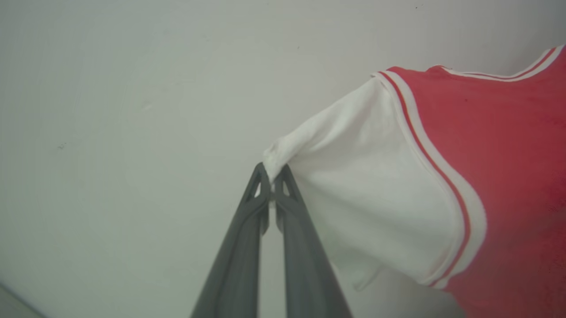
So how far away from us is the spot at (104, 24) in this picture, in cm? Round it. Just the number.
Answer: 23
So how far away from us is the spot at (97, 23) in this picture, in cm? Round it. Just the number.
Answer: 23
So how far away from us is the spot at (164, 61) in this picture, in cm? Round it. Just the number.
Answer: 25
